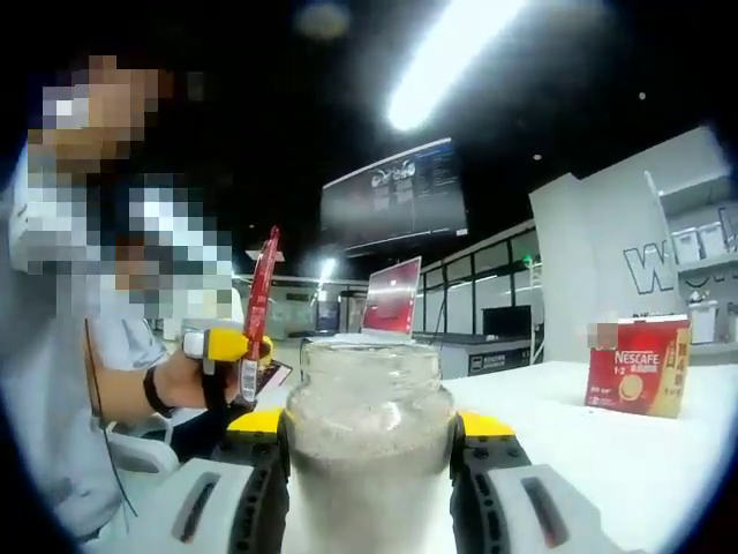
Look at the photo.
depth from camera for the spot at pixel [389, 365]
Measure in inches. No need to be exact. 3 inches
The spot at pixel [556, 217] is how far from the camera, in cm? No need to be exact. 205 centimeters
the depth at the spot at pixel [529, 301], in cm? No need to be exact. 314 centimeters
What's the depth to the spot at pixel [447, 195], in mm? 646 millimeters
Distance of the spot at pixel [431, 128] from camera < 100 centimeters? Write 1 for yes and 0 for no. 0
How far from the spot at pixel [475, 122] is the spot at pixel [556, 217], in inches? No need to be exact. 55 inches
